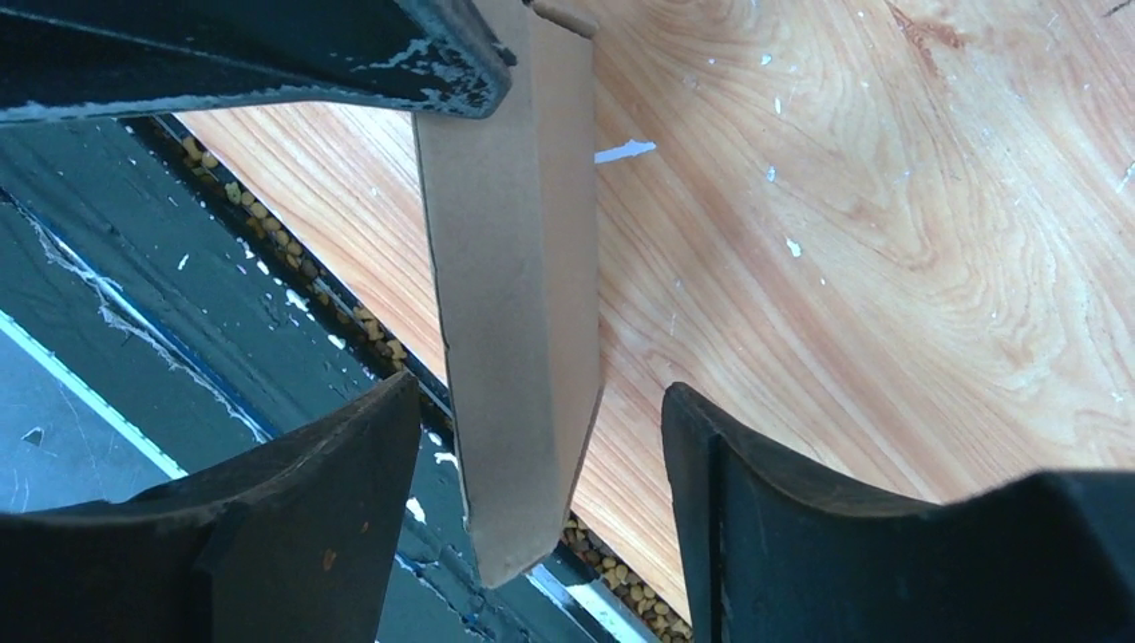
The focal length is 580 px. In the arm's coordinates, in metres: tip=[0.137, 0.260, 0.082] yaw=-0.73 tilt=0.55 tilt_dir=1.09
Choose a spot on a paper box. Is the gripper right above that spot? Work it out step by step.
Paper box: pixel (515, 307)
Spot straight below the gripper: (538, 387)
Gap right in the picture ≈ 0.000 m
Gap up in the picture ≈ 0.028 m
Picture right, in the arm's axes = (cos(yaw), sin(yaw)) = (cos(-0.73), sin(-0.73)) = (0.745, -0.667)
Picture up, in the arm's axes = (-sin(yaw), cos(yaw)) = (0.667, 0.745)
Move = gap right × picture right + gap up × picture up = 0.000 × (0.745, -0.667) + 0.028 × (0.667, 0.745) = (0.019, 0.021) m
New position = tip + move = (0.137, 0.260) + (0.019, 0.021) = (0.156, 0.281) m
Distance to move = √(0.019² + 0.021²) = 0.028 m
Lined up (within 0.02 m)? 0.028 ≥ 0.02, so no
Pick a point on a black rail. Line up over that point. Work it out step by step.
Black rail: pixel (161, 335)
Spot straight below the gripper: (538, 387)
Gap right in the picture ≈ -0.183 m
Gap up in the picture ≈ -0.023 m (measured in the arm's xy plane; from this camera angle, the point appears above the landing spot)
Picture right, in the arm's axes = (cos(yaw), sin(yaw)) = (cos(-0.73), sin(-0.73)) = (0.745, -0.667)
Picture up, in the arm's axes = (-sin(yaw), cos(yaw)) = (0.667, 0.745)
Move = gap right × picture right + gap up × picture up = -0.183 × (0.745, -0.667) + (-0.023) × (0.667, 0.745) = (-0.152, 0.105) m
New position = tip + move = (0.137, 0.260) + (-0.152, 0.105) = (-0.015, 0.365) m
Distance to move = √((-0.152)² + 0.105²) = 0.185 m
Already lined up (within 0.02 m)? 0.185 ≥ 0.02, so no
